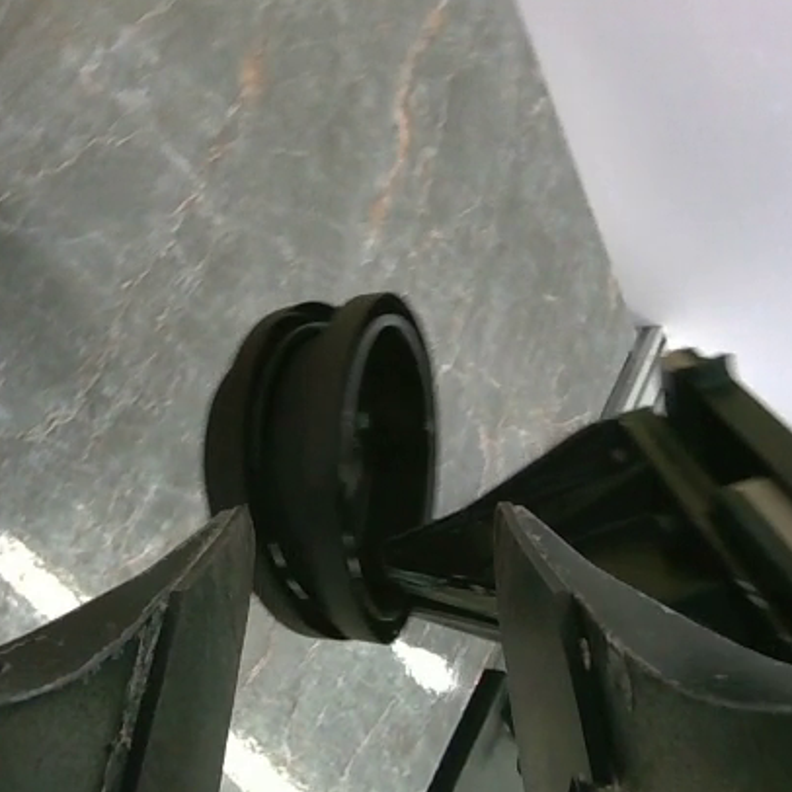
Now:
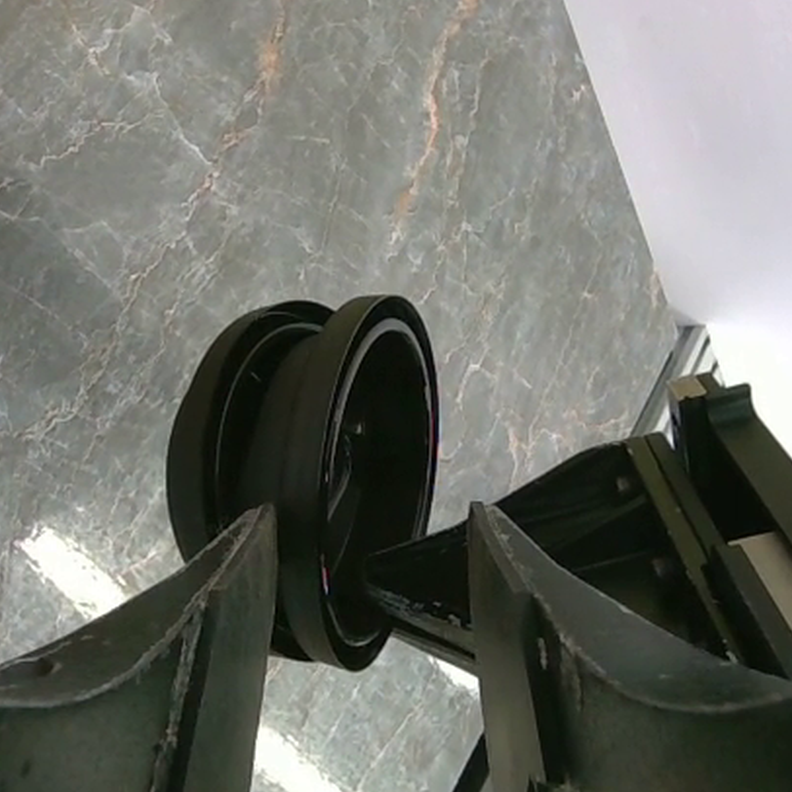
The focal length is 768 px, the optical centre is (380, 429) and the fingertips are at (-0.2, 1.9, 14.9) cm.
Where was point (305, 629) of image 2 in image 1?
[339, 605]
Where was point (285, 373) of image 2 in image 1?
[296, 369]
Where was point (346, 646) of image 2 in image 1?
[378, 621]
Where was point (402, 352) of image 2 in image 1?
[400, 346]
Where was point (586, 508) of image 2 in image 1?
[587, 480]
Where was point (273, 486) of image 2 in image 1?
[293, 476]
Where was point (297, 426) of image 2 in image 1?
[312, 418]
